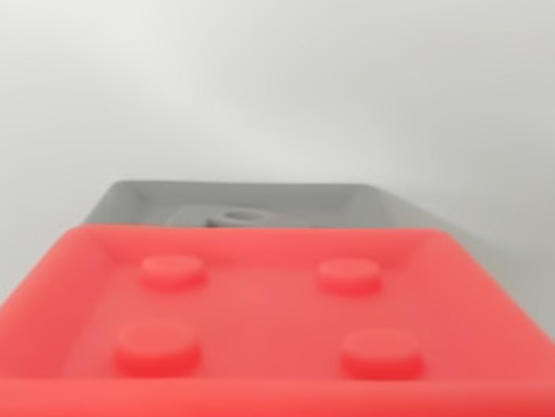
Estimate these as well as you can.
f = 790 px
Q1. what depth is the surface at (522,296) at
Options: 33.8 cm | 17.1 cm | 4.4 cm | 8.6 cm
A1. 17.1 cm

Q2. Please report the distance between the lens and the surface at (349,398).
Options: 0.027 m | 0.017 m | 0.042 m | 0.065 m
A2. 0.065 m

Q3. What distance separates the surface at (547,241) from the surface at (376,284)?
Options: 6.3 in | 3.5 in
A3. 3.5 in

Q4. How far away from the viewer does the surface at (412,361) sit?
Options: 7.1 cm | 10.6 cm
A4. 7.1 cm

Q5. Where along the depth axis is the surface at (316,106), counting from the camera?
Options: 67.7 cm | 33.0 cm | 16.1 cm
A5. 16.1 cm

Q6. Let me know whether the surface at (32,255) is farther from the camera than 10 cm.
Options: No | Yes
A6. Yes

